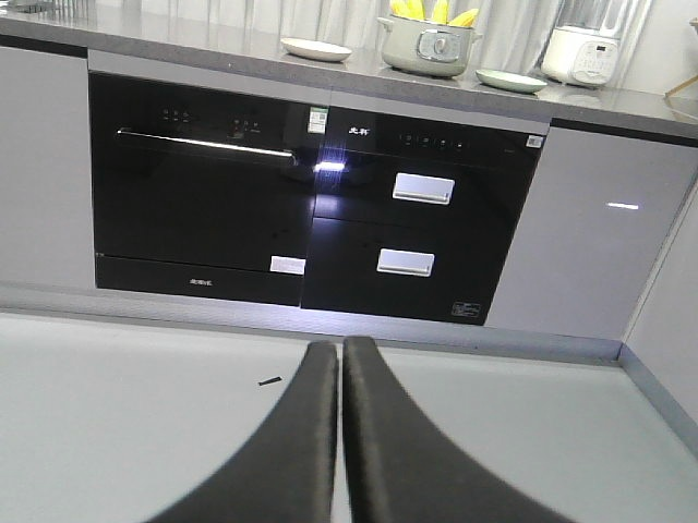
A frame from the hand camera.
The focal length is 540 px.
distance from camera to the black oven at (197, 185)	1.43 m.
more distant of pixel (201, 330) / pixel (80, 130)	Pixel (201, 330).
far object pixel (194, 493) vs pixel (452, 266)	Pixel (452, 266).
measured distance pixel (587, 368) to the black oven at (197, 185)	1.34 m.
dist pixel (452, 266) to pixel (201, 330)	0.77 m.
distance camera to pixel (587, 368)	1.76 m.
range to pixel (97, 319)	1.59 m.
